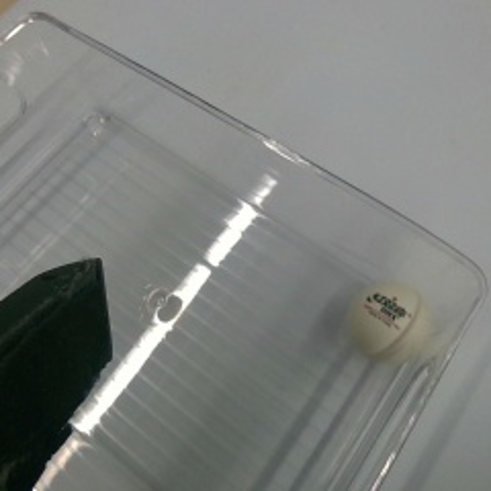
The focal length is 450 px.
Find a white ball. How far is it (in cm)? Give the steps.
Pixel: (389, 328)
Edges: (372, 288), (408, 359)
Apparent size = √((408 − 372)² + (359 − 288)²) = 80 px
True size ≈ 3.6 cm
Depth = focal length × true size ÷ apparent size = 450 × 3.6 ÷ 80 = 20.2 cm
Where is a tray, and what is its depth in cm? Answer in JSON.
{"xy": [62, 162], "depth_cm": 29.0}
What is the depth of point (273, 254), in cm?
26.2
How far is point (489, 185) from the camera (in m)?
0.275
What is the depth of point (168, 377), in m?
0.240
